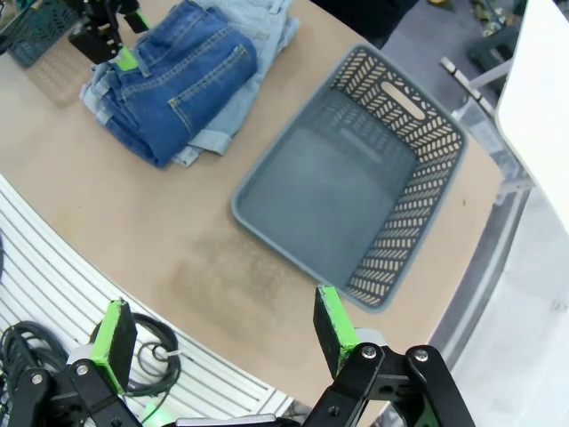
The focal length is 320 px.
Estimate depth: the grey plastic lattice basket at (419, 205).
(A) 244 millimetres
(B) 438 millimetres
(C) 783 millimetres
(D) 137 millimetres
B
What's the straight distance from the point at (314, 24) over to the point at (289, 76)?
(A) 75 millimetres
(B) 133 millimetres
(C) 42 millimetres
B
Which sits further from the lens, the point at (235, 378) or the point at (289, 76)?
(A) the point at (289, 76)
(B) the point at (235, 378)
B
Could you check if the point at (294, 155) is closer to the camera than 900 millimetres?
(A) No
(B) Yes
B
Work out how far the point at (157, 108) is from the camera's viewpoint.
(A) 2054 millimetres
(B) 1173 millimetres
(C) 669 millimetres
(D) 382 millimetres
D
Is the point at (294, 386) nearer than 800 millimetres to the camera or not?
(A) No
(B) Yes
B
